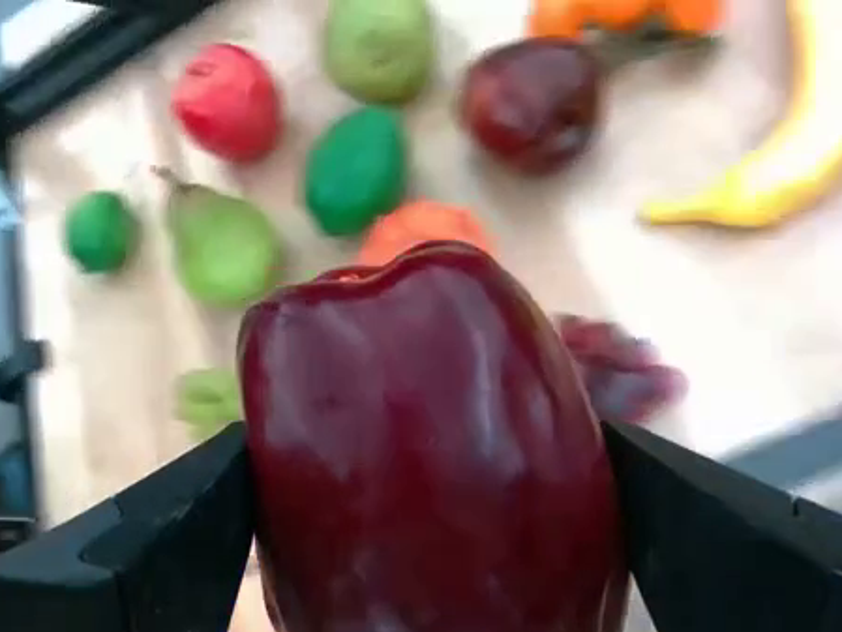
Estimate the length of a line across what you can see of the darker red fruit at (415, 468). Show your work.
Actual size ≈ 5.2 cm
Opposite edges: (256, 486), (603, 448)
Size in pixels = √((603 - 256)² + (486 - 448)²) = 349 px
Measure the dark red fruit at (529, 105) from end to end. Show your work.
Actual size ≈ 7.8 cm
Opposite edges: (460, 105), (599, 105)
Size in pixels = 599 - 460 = 139 px
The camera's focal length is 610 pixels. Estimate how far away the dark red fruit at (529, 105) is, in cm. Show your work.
Distance from the camera = focal length · actual size / size in pixels = 610 · 7.8 / 139 = 34.2 cm
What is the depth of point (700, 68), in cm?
36.8
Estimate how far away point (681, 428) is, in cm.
30.9
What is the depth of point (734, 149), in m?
0.345
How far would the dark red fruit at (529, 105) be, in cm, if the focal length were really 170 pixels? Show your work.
Distance from the camera = focal length · actual size / size in pixels = 170 · 7.8 / 139 = 9.5 cm
